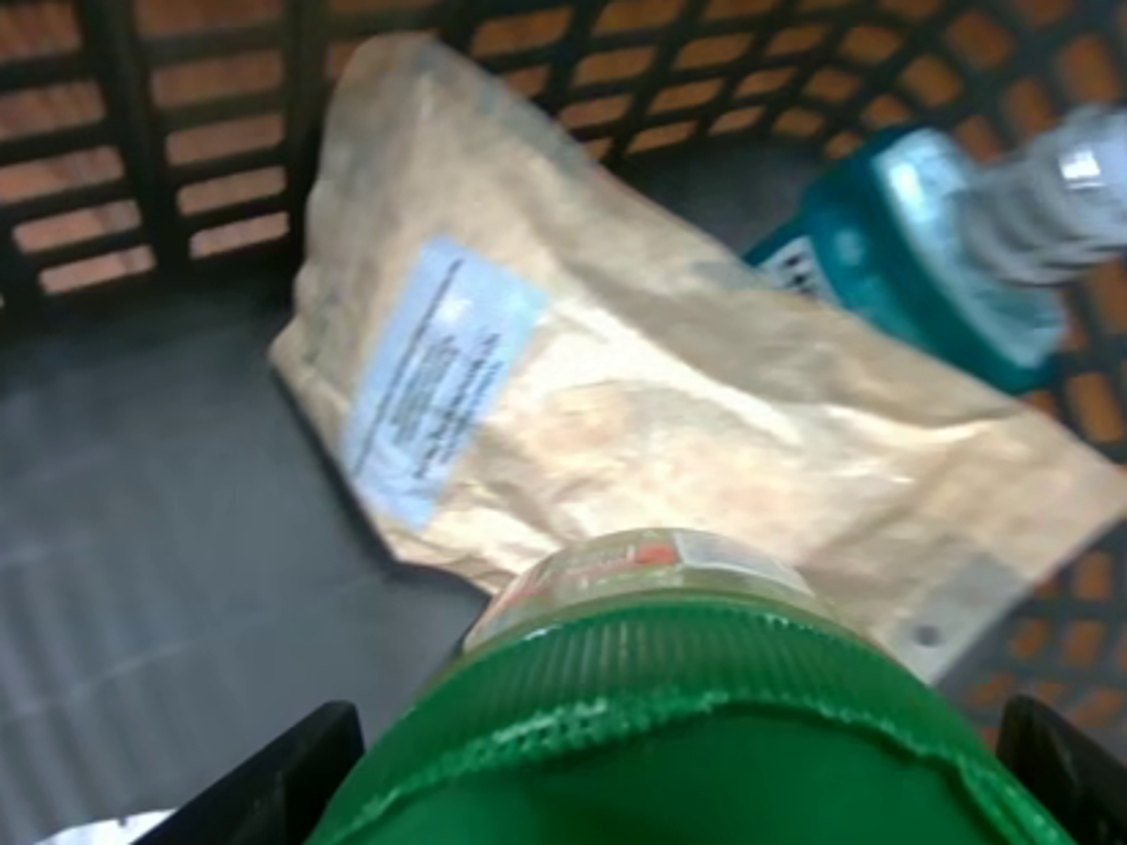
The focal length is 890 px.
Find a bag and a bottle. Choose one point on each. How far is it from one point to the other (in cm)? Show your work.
Bag: pixel (630, 406), depth ≈ 22.6 cm
Bottle: pixel (972, 228), depth ≈ 21.0 cm
Gap across the image ≈ 9.2 cm
Depth gap = 22.6 - 21.0 = 1.6 cm
Distance = sqrt(gap across the image^2 + depth gap^2) = sqrt(9.2^2 + 1.6^2) = 9.3 cm
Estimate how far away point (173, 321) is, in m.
0.251
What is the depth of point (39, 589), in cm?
23.1
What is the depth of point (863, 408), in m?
0.234
